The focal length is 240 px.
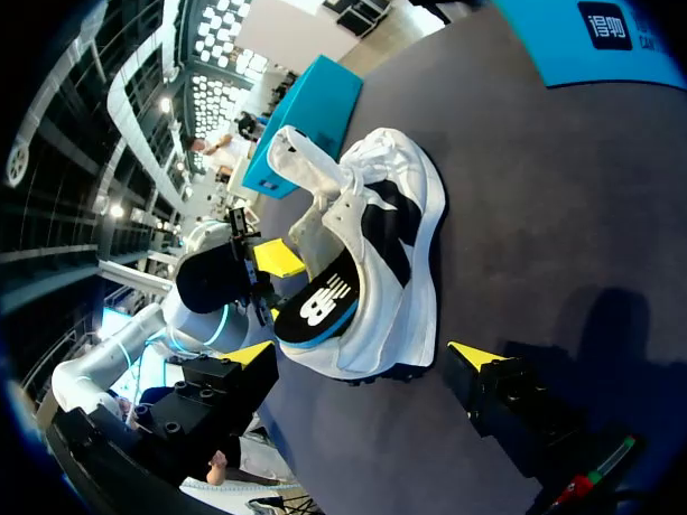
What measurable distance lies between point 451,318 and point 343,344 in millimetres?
100

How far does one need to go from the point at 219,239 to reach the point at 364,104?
0.409m

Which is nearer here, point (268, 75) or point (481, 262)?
point (481, 262)

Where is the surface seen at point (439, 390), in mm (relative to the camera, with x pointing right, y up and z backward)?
(84, -119, -174)

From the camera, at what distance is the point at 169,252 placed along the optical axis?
20.050 ft

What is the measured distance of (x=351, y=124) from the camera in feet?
1.530

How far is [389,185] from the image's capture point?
0.211 metres

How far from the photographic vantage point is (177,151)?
233.81 inches

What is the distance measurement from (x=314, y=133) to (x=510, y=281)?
436mm

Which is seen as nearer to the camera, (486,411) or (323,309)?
(486,411)

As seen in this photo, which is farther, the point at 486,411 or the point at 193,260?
the point at 193,260

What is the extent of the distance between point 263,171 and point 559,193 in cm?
59.3

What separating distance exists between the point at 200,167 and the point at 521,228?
28.390ft

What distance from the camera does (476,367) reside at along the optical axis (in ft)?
0.243

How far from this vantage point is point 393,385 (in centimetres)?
21.6

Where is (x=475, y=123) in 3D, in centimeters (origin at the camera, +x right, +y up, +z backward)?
(14.7, 15.5, -20.6)

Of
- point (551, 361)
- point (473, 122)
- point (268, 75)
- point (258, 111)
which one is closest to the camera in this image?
point (551, 361)

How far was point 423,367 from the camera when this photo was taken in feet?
0.642

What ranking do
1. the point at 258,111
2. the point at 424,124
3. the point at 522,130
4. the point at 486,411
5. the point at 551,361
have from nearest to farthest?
1. the point at 486,411
2. the point at 551,361
3. the point at 522,130
4. the point at 424,124
5. the point at 258,111

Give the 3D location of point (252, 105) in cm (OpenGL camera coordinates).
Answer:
(-288.7, 464.7, -578.9)

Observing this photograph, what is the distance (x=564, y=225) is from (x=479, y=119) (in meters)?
0.160

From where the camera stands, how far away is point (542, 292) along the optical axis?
0.413 ft

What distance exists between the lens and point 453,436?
145mm
